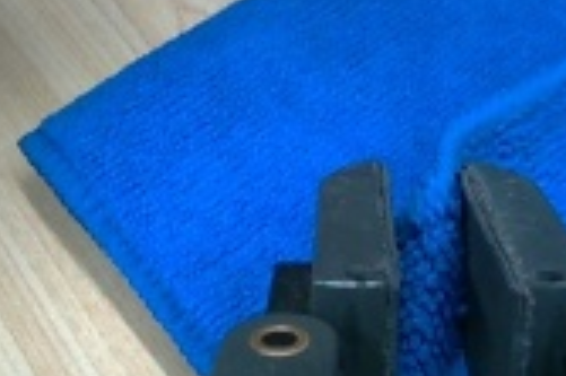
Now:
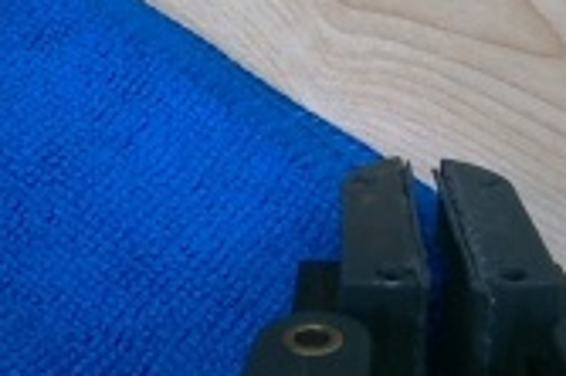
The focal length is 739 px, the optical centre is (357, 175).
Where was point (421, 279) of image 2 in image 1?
on the gripper
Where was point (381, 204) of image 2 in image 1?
on the gripper
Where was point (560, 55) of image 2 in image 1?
out of view
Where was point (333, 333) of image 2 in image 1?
on the gripper
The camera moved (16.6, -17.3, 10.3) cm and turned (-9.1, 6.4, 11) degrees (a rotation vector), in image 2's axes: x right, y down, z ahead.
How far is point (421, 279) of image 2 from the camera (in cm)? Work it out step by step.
Match in image 1: it moves with the camera, so can't triangulate
Depth: about 7.5 cm
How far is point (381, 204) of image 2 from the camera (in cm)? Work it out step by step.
Match in image 1: it moves with the camera, so can't triangulate
Depth: about 8.7 cm
